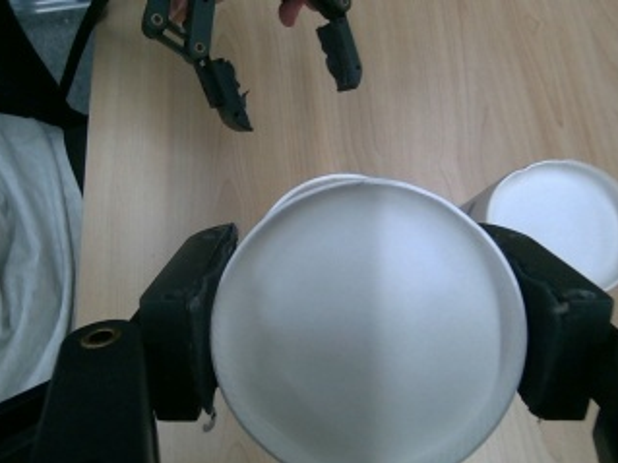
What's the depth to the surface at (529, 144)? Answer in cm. roughly 34.1 cm
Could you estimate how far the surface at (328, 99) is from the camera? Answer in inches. roughly 14.5 in
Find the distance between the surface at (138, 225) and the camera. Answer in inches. roughly 14.0 in
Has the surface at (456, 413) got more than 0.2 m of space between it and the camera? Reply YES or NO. NO
